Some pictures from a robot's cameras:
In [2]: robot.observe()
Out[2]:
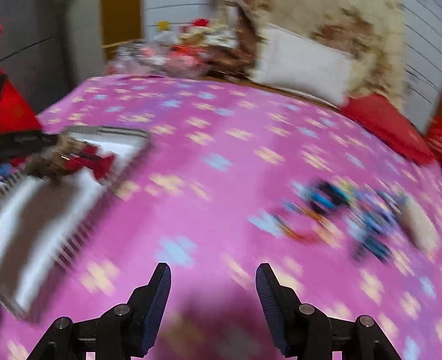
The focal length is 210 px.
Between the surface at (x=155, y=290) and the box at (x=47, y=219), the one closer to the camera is the surface at (x=155, y=290).
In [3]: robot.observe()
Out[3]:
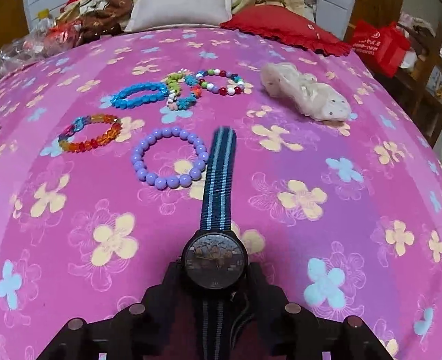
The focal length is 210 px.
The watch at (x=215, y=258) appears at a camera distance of 4.1 in.
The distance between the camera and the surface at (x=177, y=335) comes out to 3.8 in.
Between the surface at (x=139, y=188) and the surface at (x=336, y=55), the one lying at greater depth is the surface at (x=336, y=55).
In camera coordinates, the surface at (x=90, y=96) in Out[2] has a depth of 21.5 in.
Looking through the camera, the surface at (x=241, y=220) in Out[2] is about 9.9 in away.
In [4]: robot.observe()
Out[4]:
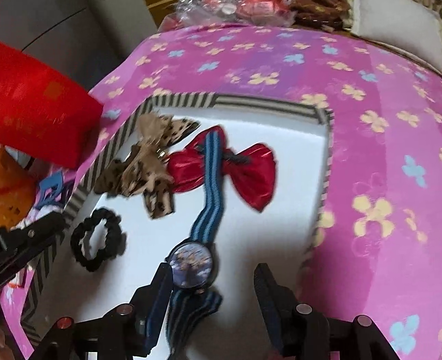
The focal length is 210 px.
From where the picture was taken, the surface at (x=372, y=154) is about 7.0 in away.
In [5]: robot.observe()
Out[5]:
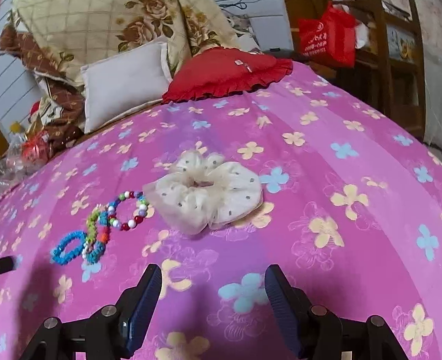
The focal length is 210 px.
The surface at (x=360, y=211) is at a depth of 7.2 in.
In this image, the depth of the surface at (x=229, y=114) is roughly 16.2 in.
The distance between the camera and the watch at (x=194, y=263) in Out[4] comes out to 5.6 in.
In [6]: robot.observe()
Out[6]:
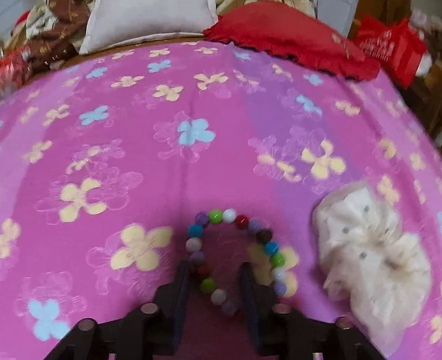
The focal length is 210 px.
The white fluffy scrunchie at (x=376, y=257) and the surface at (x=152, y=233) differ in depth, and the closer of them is the white fluffy scrunchie at (x=376, y=257).
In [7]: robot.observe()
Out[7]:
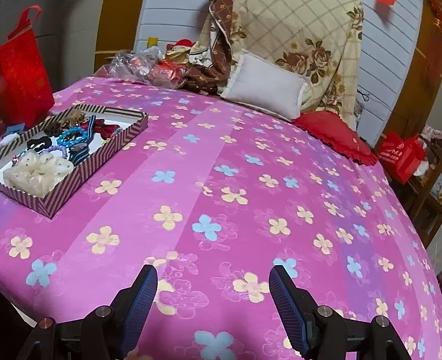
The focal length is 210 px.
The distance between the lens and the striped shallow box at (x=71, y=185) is 9.5 in.
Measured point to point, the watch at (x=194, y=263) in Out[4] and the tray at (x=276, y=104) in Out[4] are 6.6 in apart.
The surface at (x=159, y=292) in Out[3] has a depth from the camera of 3.3 in.
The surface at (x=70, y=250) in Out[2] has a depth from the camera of 7.1 in.
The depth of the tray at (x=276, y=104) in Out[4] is 7.9 in.
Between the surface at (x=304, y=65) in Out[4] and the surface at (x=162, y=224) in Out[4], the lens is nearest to the surface at (x=162, y=224) in Out[4].
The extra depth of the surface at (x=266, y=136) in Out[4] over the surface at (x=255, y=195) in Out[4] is 1.9 in.
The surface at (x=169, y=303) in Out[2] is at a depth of 6.6 in.
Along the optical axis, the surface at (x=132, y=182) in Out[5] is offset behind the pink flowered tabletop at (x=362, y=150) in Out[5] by 2.2 in.
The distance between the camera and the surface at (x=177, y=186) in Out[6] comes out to 6.1 in.
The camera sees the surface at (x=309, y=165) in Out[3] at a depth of 7.3 in.
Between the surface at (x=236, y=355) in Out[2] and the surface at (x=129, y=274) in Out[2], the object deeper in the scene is the surface at (x=129, y=274) in Out[2].
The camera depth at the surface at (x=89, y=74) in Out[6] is 11.3 in.
